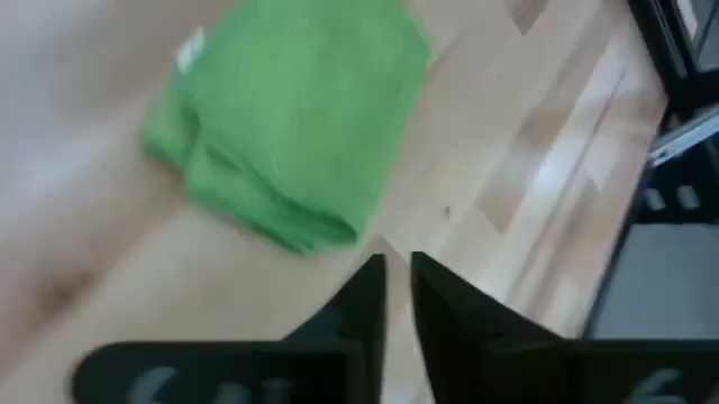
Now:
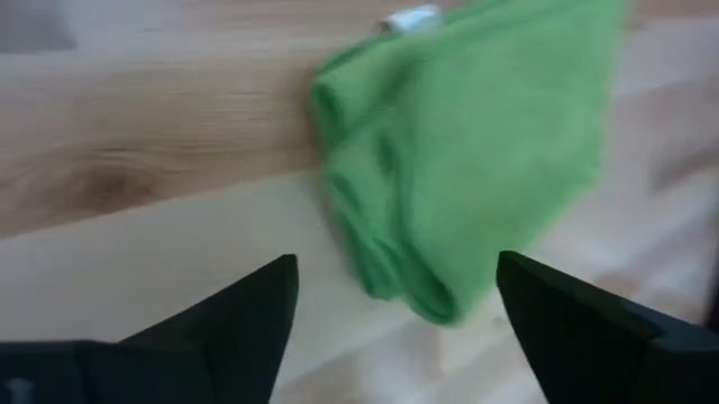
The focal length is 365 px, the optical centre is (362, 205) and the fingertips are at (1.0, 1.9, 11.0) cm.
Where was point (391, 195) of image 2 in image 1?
[250, 178]
